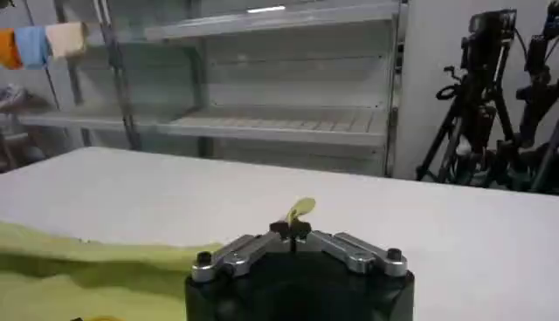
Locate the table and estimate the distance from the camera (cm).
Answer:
(455, 235), 31.9 cm

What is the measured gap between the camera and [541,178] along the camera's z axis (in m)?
0.842

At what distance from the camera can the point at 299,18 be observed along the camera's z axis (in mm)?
854

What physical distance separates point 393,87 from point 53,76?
2104mm

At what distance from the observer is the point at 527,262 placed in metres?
0.276

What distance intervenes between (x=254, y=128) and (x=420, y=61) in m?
0.777

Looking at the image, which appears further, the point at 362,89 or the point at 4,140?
the point at 4,140

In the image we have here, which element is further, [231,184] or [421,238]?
[231,184]

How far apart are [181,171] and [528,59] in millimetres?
968

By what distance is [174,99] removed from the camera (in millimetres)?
1296

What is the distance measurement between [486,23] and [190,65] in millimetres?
1172

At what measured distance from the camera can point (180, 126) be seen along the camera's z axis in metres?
1.158

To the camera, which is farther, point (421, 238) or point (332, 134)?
point (332, 134)

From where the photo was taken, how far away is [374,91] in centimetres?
117.9

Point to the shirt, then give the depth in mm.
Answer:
[79, 271], 279 mm

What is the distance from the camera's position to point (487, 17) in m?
0.757

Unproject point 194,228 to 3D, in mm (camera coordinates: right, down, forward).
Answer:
(-111, 79, 363)

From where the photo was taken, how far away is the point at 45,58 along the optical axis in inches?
50.69

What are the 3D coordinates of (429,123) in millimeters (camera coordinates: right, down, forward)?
(644, -188, 1266)
